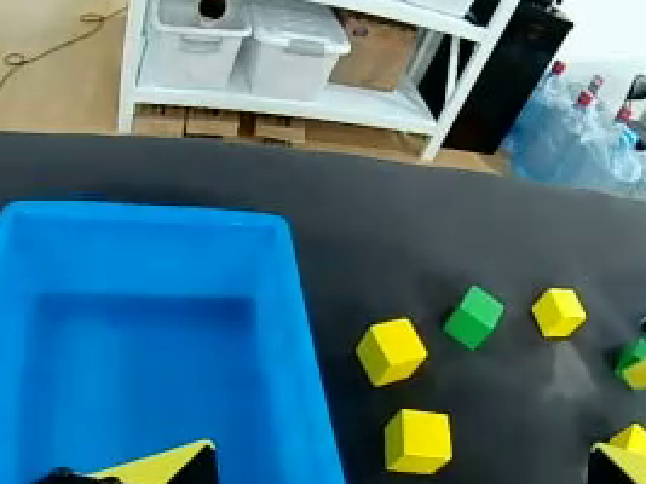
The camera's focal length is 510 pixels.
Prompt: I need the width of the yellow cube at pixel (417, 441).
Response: I'd put it at 3.7 cm.

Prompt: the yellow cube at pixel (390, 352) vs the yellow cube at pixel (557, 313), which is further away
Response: I'd go with the yellow cube at pixel (557, 313).

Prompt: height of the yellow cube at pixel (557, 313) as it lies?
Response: Its top is 3.0 cm up.

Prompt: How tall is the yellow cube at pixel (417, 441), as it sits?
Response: It's 2.8 cm tall.

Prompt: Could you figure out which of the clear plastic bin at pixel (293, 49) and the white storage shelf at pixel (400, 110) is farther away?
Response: the white storage shelf

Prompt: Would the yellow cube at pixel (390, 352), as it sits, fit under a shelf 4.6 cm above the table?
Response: Yep.

